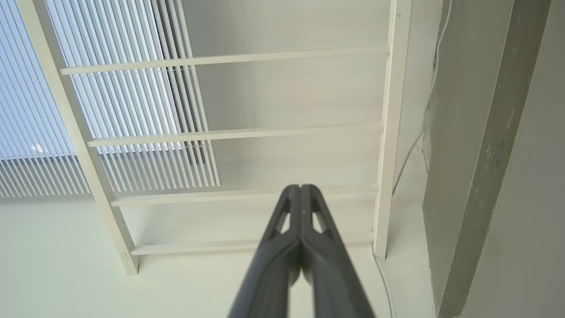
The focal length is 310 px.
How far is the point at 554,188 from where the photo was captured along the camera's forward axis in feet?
1.810

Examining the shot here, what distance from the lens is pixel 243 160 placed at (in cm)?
111.8

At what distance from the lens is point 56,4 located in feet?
2.547

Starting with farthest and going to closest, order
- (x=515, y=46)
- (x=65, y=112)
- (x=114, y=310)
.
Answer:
(x=114, y=310), (x=65, y=112), (x=515, y=46)

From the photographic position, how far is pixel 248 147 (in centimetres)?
110.0

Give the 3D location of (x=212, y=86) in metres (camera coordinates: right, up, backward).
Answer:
(-0.229, 0.236, -1.016)

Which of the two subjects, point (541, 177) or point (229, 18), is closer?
point (541, 177)

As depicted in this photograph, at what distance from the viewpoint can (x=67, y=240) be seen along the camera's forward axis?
1.103 meters

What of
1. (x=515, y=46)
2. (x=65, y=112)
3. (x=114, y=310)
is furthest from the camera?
(x=114, y=310)

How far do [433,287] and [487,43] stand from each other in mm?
743

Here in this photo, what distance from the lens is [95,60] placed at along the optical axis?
2.744 feet

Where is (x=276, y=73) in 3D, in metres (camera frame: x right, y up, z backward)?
(-0.018, 0.273, -0.994)

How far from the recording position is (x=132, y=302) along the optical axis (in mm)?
1007

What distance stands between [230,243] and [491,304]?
0.776m

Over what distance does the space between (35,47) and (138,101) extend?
0.853ft

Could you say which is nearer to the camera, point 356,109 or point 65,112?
point 65,112

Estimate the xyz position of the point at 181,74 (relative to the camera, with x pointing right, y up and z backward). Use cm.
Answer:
(-27.6, 23.1, -85.5)

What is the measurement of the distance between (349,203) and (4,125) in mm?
1238

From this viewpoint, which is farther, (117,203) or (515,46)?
(117,203)

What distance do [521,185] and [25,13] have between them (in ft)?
3.880

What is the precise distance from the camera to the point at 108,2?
76.8 cm

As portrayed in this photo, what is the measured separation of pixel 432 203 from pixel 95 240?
3.830ft

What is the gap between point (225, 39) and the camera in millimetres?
954
